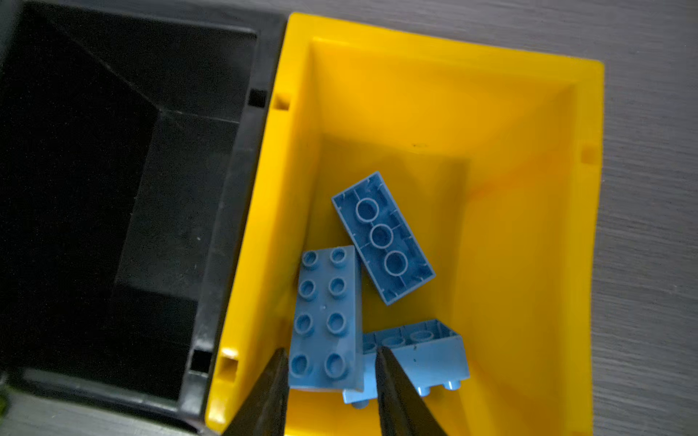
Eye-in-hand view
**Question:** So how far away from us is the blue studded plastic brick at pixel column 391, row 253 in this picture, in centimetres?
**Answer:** Estimated at 13.0cm.

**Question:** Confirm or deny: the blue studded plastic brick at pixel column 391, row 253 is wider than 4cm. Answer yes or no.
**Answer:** no

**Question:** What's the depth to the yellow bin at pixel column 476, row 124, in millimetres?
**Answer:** I'd say 124mm.

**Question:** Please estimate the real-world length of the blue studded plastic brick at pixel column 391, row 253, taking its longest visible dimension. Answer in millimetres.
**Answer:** Somewhere around 62mm.

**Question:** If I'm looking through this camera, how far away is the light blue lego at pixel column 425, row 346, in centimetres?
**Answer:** It's about 12.1cm away.

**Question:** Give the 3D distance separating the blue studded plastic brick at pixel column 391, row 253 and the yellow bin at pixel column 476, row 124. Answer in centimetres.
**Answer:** 7.5cm

